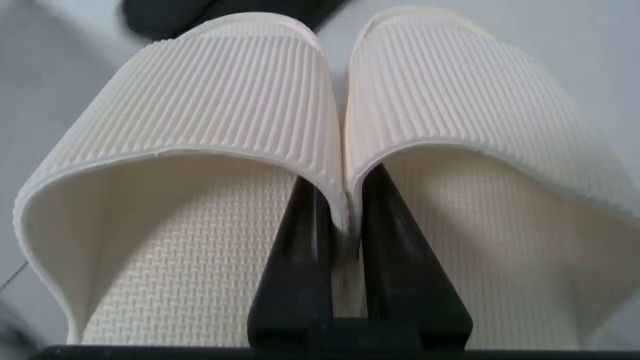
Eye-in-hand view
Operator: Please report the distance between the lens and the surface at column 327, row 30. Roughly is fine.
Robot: The depth of the surface at column 327, row 30 is 30 centimetres.
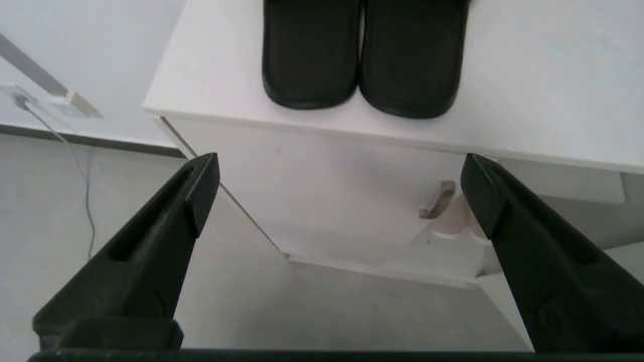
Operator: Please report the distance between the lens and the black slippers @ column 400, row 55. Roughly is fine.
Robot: The depth of the black slippers @ column 400, row 55 is 24 centimetres.
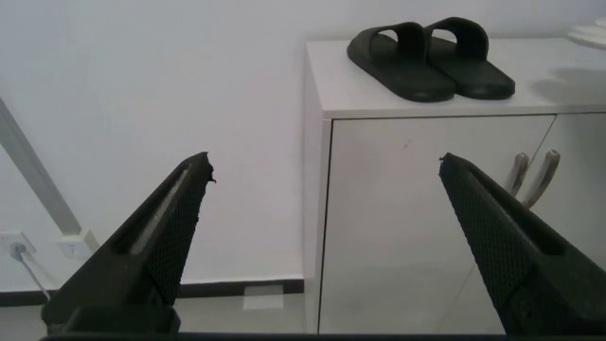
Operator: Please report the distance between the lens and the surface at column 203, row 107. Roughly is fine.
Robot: The depth of the surface at column 203, row 107 is 57 centimetres.
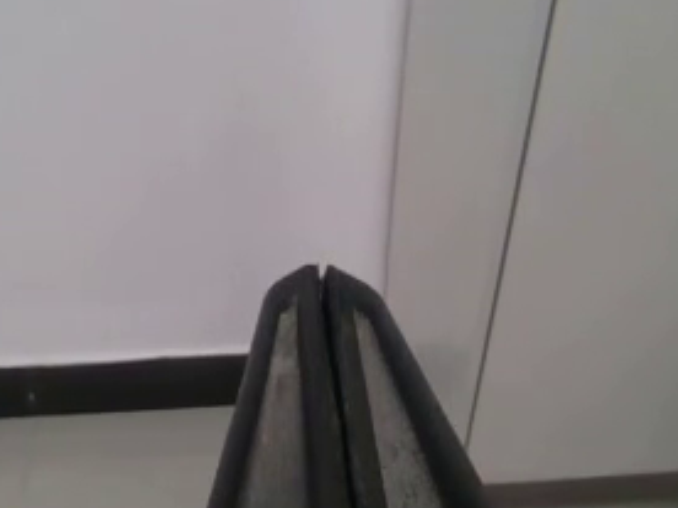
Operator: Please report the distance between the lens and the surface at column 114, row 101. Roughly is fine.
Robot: The depth of the surface at column 114, row 101 is 68 centimetres.
